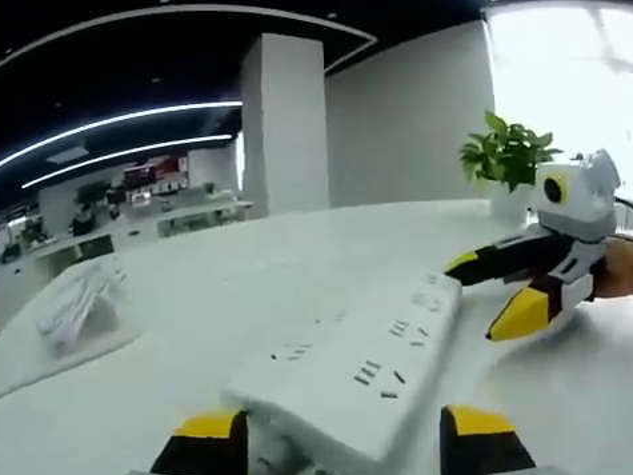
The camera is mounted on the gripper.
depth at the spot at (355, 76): 10.5 ft.
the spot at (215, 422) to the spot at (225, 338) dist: 0.5 ft.
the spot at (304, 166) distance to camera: 9.3 ft.
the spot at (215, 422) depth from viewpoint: 0.3 ft.
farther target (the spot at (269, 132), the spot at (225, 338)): The spot at (269, 132).
